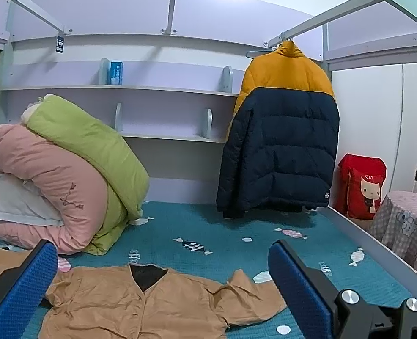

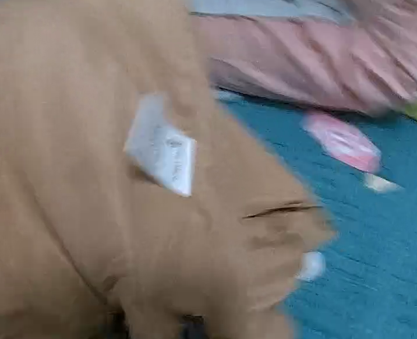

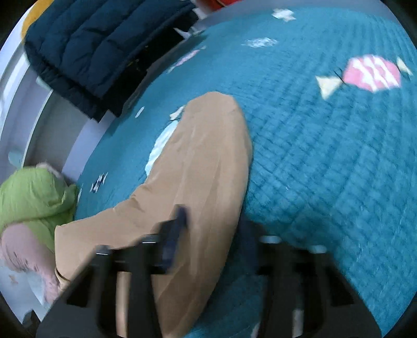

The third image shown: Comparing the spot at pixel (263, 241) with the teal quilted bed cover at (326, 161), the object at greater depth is the teal quilted bed cover at (326, 161).
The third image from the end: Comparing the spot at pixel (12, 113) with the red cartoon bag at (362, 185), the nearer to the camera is the spot at pixel (12, 113).
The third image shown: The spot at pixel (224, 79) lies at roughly 0.238m from the camera.
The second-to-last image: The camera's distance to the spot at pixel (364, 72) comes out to 0.310m.
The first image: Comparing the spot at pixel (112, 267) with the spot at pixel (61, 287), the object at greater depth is the spot at pixel (112, 267).
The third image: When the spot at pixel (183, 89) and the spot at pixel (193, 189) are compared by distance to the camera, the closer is the spot at pixel (193, 189).
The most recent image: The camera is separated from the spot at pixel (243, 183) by 0.125m.
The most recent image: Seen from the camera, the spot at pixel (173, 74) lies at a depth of 0.459m.
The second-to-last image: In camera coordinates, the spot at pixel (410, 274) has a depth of 0.173m.
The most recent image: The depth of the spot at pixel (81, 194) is 0.541m.
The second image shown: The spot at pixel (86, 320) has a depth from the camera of 0.116m.
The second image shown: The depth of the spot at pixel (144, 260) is 0.116m.
